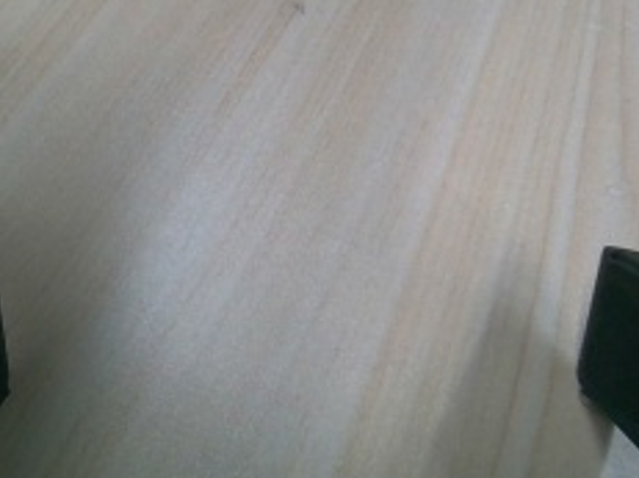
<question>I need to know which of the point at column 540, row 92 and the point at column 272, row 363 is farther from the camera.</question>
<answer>the point at column 540, row 92</answer>
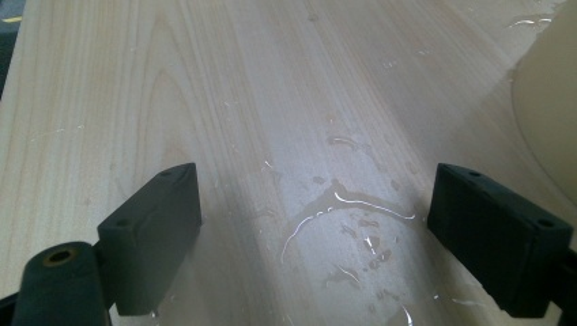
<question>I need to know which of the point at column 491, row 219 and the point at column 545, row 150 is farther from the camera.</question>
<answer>the point at column 545, row 150</answer>
